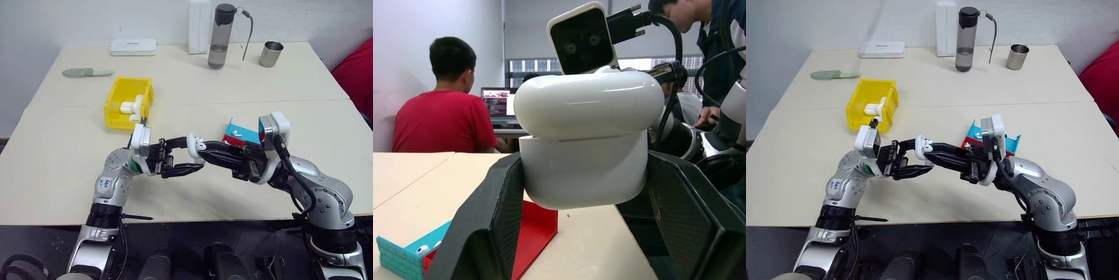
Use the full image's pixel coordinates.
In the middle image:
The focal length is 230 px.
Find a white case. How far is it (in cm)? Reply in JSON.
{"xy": [583, 146], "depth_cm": 8.5}
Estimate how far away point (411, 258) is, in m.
0.207
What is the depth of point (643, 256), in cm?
25.6
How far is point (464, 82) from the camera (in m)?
0.949
